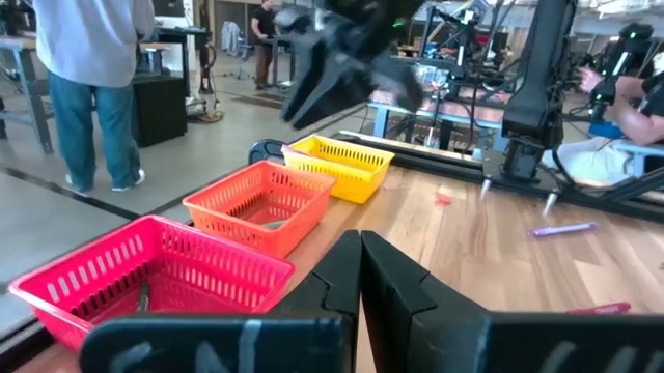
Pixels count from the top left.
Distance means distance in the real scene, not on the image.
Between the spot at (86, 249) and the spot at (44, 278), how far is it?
3.1 centimetres.
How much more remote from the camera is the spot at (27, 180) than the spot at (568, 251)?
181.6 centimetres.
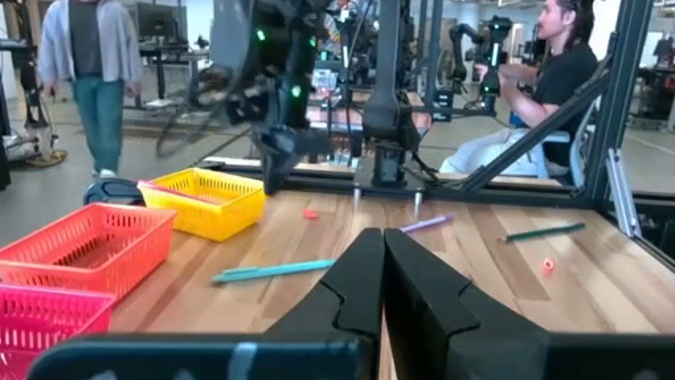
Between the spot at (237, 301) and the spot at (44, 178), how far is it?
358.4 centimetres.
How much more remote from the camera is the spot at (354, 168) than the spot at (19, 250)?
42.3 centimetres.
